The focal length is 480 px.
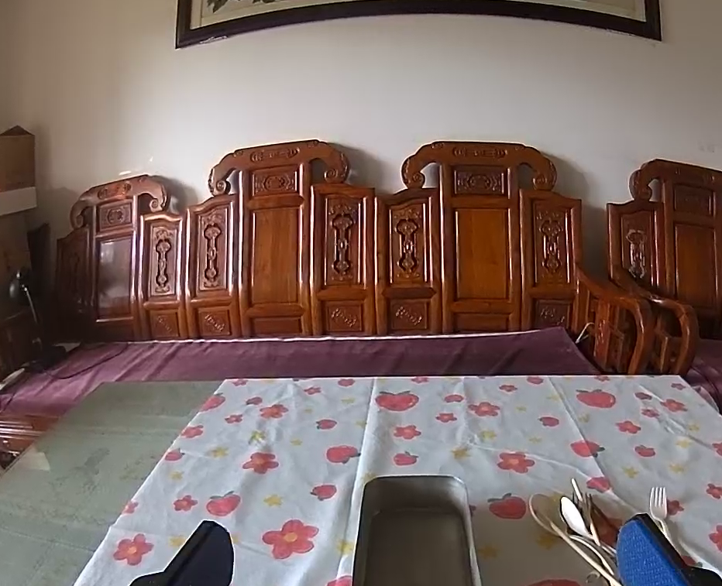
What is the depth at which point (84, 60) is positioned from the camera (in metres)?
1.694

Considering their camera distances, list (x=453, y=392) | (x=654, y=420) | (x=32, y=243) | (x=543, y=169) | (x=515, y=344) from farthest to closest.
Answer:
(x=32, y=243), (x=543, y=169), (x=515, y=344), (x=453, y=392), (x=654, y=420)

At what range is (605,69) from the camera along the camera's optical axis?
143.5cm

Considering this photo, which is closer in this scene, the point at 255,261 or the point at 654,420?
the point at 654,420

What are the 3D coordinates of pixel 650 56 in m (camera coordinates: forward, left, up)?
(1.387, -1.009, 0.952)

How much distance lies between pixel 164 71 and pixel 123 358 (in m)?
1.124

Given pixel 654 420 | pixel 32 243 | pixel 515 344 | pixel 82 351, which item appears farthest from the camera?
pixel 32 243

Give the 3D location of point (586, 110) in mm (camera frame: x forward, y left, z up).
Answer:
(1483, -765, 692)

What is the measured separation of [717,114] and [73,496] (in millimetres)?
2216

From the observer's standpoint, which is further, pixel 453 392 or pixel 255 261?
pixel 255 261

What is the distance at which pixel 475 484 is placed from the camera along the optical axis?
1.938 feet

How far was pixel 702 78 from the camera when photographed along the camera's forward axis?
53.53 inches

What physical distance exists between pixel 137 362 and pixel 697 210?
2045 mm

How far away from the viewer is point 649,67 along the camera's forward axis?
1.398m

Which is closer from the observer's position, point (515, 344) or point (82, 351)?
point (515, 344)

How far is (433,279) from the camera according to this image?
5.170ft

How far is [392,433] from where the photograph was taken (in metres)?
0.742

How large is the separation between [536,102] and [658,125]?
470mm

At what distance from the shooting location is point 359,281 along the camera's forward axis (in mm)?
1614

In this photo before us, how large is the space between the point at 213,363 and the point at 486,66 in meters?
1.342

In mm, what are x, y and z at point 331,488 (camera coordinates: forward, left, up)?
(610, 44, -264)

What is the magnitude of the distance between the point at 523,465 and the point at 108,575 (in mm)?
590

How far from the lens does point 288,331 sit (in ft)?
5.415
